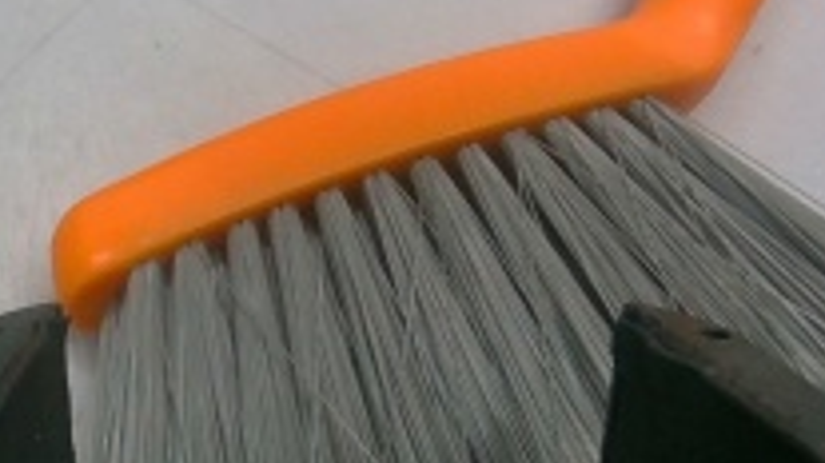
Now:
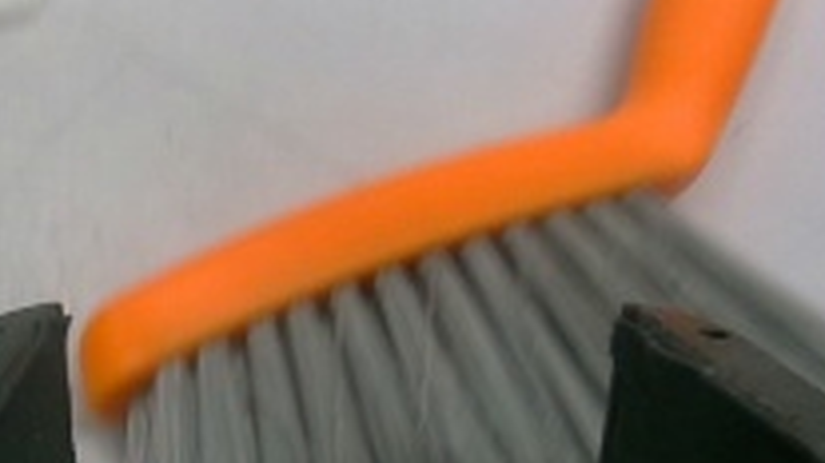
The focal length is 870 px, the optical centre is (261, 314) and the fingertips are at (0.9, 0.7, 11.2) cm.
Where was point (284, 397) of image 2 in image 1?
[264, 297]
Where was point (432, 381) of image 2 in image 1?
[421, 285]
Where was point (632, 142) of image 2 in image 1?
[645, 50]
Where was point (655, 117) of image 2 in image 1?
[671, 24]
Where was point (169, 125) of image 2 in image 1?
[158, 34]
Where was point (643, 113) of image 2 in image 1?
[658, 20]
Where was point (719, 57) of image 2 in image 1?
out of view
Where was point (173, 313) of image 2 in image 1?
[152, 214]
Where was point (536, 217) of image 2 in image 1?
[538, 124]
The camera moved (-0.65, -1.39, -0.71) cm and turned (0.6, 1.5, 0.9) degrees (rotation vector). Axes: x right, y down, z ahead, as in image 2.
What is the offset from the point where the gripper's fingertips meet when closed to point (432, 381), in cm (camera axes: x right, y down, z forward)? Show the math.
Same point in image 1: (421, 285)
Lens distortion: small
With the camera's turn undone = (421, 285) rotated by (-0.6, -1.5, -0.9) degrees = (397, 292)
Parallax in y = 292 − 381 = -89 px
Pixels from centre = 292 − 314 = -22 px
Depth = (focal length × move down − pixels from centre × move ahead) / parallax = (870 × (-1.39) − (-22) × (-0.71)) / (-89) = (-1209.3 − 15.62) / (-89) = -1224.92 / (-89) = 13.8 cm
Right of the camera = (x − centre x) × depth / focal length = (432 − 261) × 13.8 / 870 = 2.7 cm
Down from the camera = (y − centre y) × depth / focal length = (381 − 314) × 13.8 / 870 = 1.1 cm
From the fingertips = (right, down, depth) − fingertips = (2.7, 1.1, 13.8) − (0.9, 0.7, 11.2) = (1.8, 0.4, 2.6) cm
Is that point where the fingertips would close? no
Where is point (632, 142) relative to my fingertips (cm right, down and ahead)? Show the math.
Same point in image 1: (645, 50)
Lens distortion: small
With the camera's turn undone = (645, 50) rotated by (-0.6, -1.5, -0.9) degrees = (613, 57)
Parallax in y = 57 − 142 = -85 px
Pixels from centre = 57 − 314 = -257 px
Depth = (focal length × move down − pixels from centre × move ahead) / parallax = (870 × (-1.39) − (-257) × (-0.71)) / (-85) = (-1209.3 − 182.47) / (-85) = -1391.77 / (-85) = 16.4 cm
Right of the camera = (x − centre x) × depth / focal length = (632 − 261) × 16.4 / 870 = 7.0 cm
Down from the camera = (y − centre y) × depth / focal length = (142 − 314) × 16.4 / 870 = -3.2 cm
From the fingertips = (right, down, depth) − fingertips = (7.0, -3.2, 16.4) − (0.9, 0.7, 11.2) = (6.1, -3.9, 5.2) cm
Is that point where the fingertips would close? no
